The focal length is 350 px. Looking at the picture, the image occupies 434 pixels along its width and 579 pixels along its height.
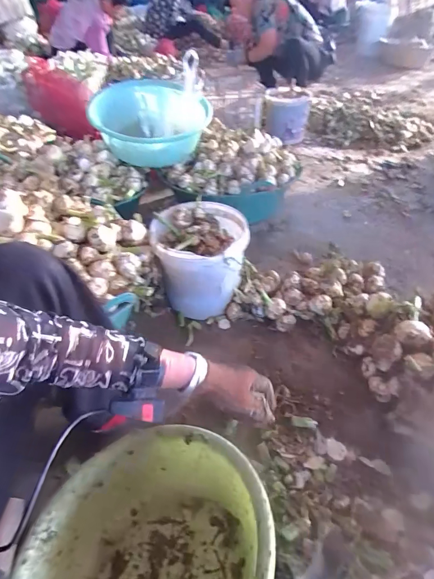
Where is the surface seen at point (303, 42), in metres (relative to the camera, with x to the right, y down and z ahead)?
(0.483, -1.374, 1.939)

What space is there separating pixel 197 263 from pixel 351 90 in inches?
90.58

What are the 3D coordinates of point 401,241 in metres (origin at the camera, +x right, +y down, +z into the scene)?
(0.665, -0.172, 1.260)

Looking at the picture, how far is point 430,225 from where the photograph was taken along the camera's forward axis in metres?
1.305

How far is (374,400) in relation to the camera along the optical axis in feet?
2.463

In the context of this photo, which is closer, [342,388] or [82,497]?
[82,497]

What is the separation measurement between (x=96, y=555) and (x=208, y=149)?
1147 millimetres

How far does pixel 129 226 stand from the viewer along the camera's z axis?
0.838 metres

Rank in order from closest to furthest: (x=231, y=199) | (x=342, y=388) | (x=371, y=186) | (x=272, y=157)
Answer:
(x=342, y=388)
(x=231, y=199)
(x=272, y=157)
(x=371, y=186)

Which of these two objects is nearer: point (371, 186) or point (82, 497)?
point (82, 497)

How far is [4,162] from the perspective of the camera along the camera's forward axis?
1.231m

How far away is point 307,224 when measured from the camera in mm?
1390

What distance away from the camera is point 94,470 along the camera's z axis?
23.21 inches

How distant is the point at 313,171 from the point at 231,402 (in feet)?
4.531

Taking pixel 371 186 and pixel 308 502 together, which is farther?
pixel 371 186

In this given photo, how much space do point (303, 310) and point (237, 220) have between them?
30.6cm

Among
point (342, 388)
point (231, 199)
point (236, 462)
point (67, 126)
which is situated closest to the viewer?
point (236, 462)

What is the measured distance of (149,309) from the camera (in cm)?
98.3

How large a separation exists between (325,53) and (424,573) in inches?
97.37

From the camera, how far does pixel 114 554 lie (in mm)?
567

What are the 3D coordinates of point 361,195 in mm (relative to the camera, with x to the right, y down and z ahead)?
(599, -389, 1447)

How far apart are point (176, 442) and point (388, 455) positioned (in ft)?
1.365

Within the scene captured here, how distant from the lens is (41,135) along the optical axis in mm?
1414
